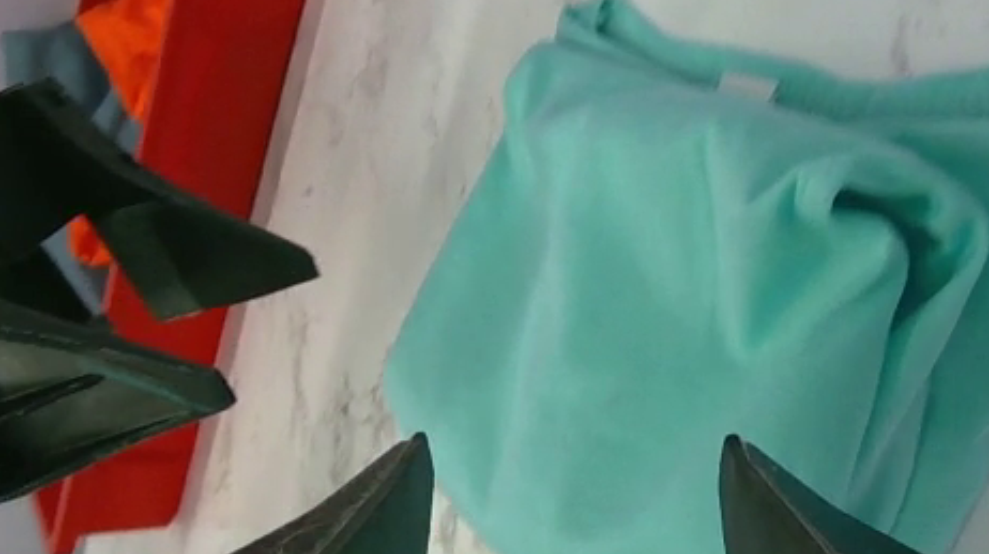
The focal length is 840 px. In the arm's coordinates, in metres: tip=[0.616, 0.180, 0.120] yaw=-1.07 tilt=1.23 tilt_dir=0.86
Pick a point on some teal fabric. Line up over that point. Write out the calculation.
Teal fabric: at (842, 272)
Spot straight below the gripper: (860, 479)
Error right in the picture ≈ 0.025 m (measured parallel to the ground, though from here the point appears left of the landing spot)
Error up in the picture ≈ 0.041 m
Picture right, in the arm's axes = (cos(yaw), sin(yaw)) = (cos(-1.07), sin(-1.07)) = (0.480, -0.877)
Picture up, in the arm's axes = (-sin(yaw), cos(yaw)) = (0.877, 0.480)
Move = error right × picture right + error up × picture up = 0.025 × (0.480, -0.877) + 0.041 × (0.877, 0.480) = (0.048, -0.002) m
Goal = tip + move = (0.616, 0.180) + (0.048, -0.002) = (0.664, 0.178) m
Length of the move = √(0.048² + (-0.002)²) = 0.048 m
Lined up before the move (within 0.02 m)? 0.048 ≥ 0.02, so no
